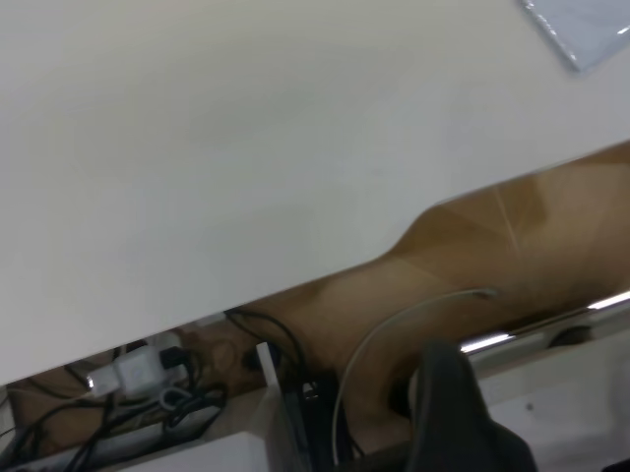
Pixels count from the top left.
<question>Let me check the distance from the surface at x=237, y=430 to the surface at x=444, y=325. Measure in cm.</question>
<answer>59 centimeters</answer>
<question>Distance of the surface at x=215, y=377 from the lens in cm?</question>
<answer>145 centimeters</answer>
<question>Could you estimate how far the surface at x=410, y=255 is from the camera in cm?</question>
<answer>149 centimeters</answer>
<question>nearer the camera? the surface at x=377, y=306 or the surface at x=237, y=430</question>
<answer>the surface at x=237, y=430</answer>
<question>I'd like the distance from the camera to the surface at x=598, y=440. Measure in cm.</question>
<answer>107 centimeters</answer>
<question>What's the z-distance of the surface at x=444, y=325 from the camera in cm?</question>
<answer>148 centimeters</answer>
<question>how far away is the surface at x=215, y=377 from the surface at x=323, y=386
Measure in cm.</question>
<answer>26 centimeters</answer>
